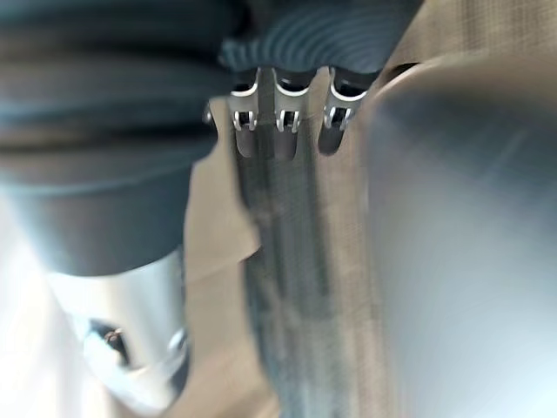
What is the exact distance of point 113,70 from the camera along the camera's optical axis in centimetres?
4.3

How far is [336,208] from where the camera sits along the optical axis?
549mm

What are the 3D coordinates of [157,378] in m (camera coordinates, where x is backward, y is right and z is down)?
(-0.073, -0.032, 0.044)

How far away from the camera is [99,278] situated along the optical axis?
6.1cm

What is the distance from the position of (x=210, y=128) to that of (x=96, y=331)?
57 millimetres

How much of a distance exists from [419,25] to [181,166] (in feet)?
1.88

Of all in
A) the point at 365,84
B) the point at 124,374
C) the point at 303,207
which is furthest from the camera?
the point at 303,207

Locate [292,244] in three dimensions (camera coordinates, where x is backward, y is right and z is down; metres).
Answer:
(-0.606, 0.049, 0.057)

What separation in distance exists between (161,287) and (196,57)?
53 mm

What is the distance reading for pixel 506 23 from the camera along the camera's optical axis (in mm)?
398

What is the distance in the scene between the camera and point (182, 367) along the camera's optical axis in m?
0.08

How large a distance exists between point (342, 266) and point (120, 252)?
53.9 cm

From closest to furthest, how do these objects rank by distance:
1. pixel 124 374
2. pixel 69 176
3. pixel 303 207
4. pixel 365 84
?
pixel 69 176
pixel 124 374
pixel 365 84
pixel 303 207

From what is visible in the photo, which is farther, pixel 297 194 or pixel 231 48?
pixel 297 194

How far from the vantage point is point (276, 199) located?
0.61 metres

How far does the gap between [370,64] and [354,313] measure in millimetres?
564

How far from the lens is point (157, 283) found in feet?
0.22

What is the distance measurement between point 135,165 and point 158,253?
2.3 cm

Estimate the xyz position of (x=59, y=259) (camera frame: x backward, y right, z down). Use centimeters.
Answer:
(-5.9, -4.7, 0.9)

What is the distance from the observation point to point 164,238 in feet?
0.21

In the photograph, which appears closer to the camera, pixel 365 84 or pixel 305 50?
pixel 305 50

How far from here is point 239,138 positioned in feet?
0.52

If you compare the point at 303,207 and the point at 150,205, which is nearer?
the point at 150,205
